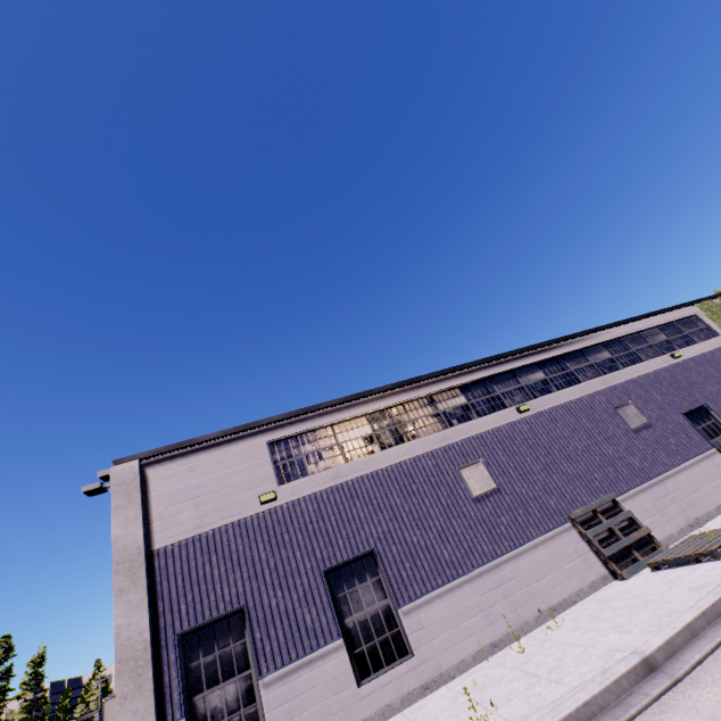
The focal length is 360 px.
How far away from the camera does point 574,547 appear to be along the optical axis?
10.7 metres

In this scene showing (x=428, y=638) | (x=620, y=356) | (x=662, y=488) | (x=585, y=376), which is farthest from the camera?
(x=620, y=356)

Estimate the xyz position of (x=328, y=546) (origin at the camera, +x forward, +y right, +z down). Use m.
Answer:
(9.87, -0.88, 5.08)

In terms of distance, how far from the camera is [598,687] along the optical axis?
514 centimetres

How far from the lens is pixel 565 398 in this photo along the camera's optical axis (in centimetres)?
1411

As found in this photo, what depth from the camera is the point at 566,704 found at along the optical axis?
5.08 metres

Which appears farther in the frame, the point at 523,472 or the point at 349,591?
the point at 523,472

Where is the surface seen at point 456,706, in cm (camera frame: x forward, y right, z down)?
(690, 183, 662)

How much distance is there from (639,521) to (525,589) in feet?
14.4

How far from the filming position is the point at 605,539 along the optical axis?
35.3ft

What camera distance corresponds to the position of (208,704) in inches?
309

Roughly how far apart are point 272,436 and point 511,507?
7.76 m

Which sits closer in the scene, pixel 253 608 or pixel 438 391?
pixel 253 608

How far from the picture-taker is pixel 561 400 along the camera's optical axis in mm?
14007

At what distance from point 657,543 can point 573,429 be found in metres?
3.99

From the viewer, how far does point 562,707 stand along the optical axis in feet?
16.6

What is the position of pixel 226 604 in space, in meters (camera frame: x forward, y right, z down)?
(8.80, -3.23, 5.94)

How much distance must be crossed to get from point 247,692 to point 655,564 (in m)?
10.3

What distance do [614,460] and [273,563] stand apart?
11803 mm

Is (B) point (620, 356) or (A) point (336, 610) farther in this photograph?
(B) point (620, 356)

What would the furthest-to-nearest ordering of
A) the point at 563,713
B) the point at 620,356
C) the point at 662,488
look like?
the point at 620,356
the point at 662,488
the point at 563,713

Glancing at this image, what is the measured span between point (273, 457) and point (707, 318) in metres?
22.3

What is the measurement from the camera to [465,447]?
40.1 ft
